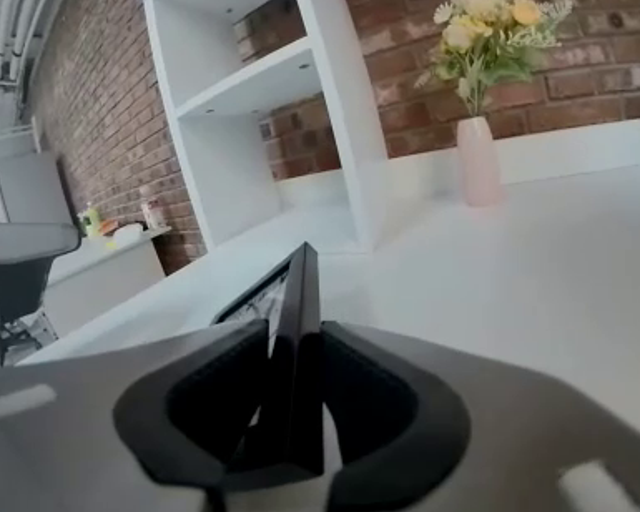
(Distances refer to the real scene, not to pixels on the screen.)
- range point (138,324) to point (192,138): 29.1 centimetres
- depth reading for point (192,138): 34.5 centimetres
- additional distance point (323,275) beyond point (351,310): 6.1 centimetres
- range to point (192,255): 97.4 centimetres
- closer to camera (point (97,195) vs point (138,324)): point (138,324)
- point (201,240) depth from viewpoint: 90.2 centimetres
